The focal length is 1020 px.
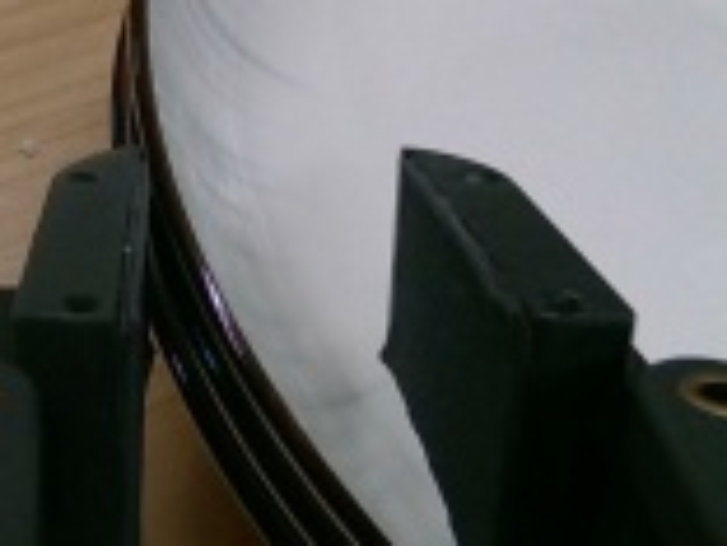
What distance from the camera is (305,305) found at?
0.132 meters

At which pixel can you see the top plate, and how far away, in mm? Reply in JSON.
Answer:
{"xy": [692, 86], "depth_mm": 198}

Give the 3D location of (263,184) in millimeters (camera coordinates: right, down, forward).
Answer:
(-14, -12, 138)

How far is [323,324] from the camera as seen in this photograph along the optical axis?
13.1cm

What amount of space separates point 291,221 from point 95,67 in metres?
0.052

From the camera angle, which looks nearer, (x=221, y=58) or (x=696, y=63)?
(x=221, y=58)

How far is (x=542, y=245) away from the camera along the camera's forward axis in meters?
0.084

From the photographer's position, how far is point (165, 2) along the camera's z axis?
116mm

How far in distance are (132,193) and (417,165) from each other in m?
0.027

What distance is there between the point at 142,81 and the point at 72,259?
0.090 ft

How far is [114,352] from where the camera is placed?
69mm

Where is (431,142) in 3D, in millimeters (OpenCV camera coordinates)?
(10, -21, 168)

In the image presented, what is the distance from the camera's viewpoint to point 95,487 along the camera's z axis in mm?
73

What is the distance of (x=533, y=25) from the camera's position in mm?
188

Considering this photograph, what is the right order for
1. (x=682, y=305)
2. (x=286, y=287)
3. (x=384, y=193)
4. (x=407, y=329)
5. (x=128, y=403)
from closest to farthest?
(x=128, y=403), (x=407, y=329), (x=286, y=287), (x=384, y=193), (x=682, y=305)

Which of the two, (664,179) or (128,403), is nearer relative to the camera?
(128,403)

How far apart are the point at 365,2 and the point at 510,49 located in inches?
1.18

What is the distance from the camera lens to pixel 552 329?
0.243 ft
